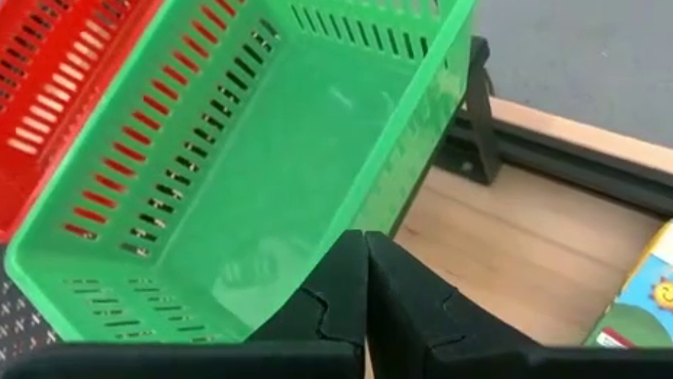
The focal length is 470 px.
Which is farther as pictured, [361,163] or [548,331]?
[548,331]

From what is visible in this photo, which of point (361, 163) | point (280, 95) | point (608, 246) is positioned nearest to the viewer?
point (361, 163)

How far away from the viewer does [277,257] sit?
185 millimetres

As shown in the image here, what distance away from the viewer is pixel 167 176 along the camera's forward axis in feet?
0.651

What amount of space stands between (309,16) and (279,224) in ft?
0.287

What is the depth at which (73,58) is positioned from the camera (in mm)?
256

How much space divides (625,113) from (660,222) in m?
0.968

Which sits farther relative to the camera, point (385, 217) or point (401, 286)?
point (385, 217)

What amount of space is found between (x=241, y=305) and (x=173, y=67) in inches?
3.84

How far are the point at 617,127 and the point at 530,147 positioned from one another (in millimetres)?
955

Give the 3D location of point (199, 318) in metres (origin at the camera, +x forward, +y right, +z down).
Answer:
(0.179, -0.052, 0.049)

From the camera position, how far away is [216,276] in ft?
0.638

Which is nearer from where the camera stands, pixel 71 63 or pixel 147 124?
pixel 147 124

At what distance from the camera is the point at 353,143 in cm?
18.8

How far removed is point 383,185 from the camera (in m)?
0.130

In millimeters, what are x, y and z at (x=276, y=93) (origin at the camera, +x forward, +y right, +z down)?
(210, -27, -43)

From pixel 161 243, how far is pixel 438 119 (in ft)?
0.431

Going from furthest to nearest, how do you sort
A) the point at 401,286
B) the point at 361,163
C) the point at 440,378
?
the point at 361,163, the point at 401,286, the point at 440,378

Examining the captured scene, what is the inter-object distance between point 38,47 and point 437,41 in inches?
8.78

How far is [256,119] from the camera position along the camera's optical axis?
21.0 cm

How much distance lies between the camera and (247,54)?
0.668 ft

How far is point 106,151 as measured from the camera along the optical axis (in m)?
0.176

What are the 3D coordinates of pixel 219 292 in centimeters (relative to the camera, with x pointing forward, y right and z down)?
(19.1, -4.8, 4.2)
